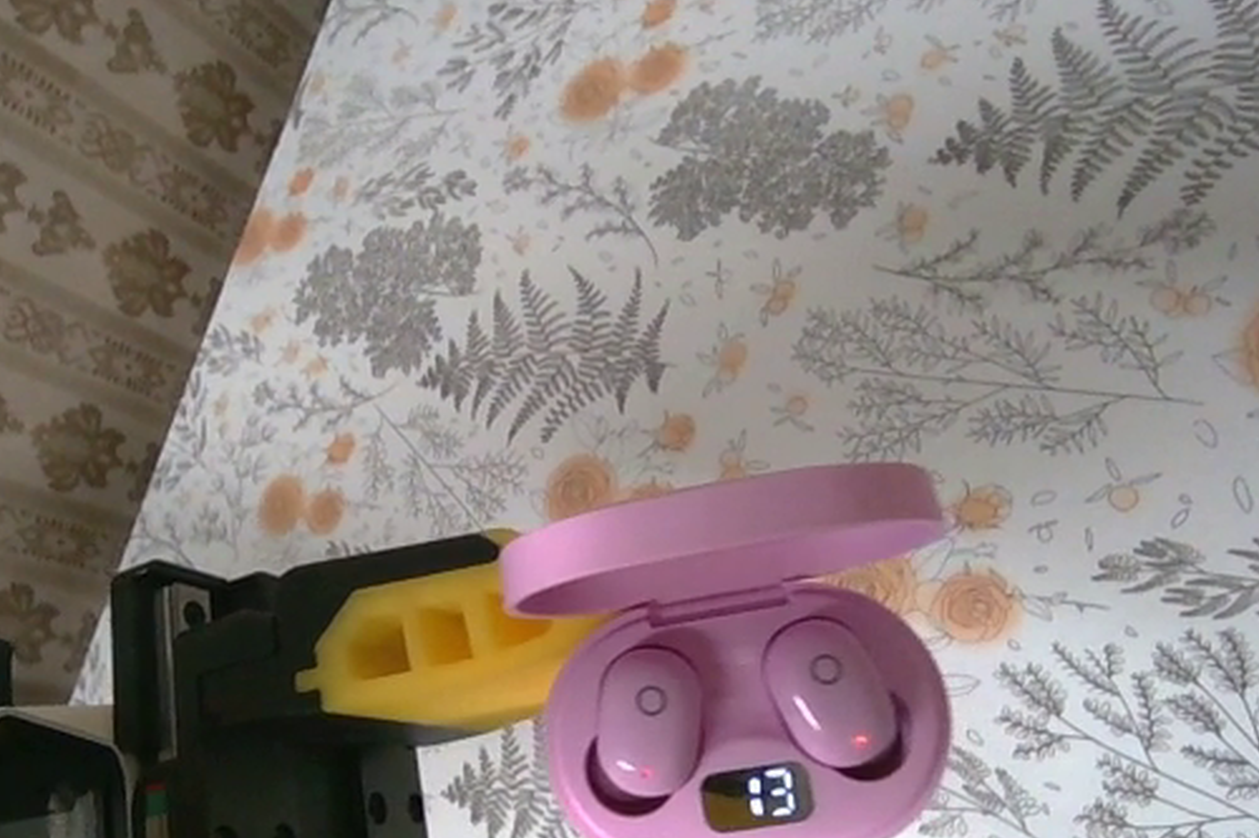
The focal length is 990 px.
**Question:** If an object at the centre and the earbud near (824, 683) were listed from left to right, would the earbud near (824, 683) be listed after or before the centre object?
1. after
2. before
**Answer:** 1

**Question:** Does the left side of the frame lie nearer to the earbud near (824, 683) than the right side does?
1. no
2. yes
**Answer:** 1

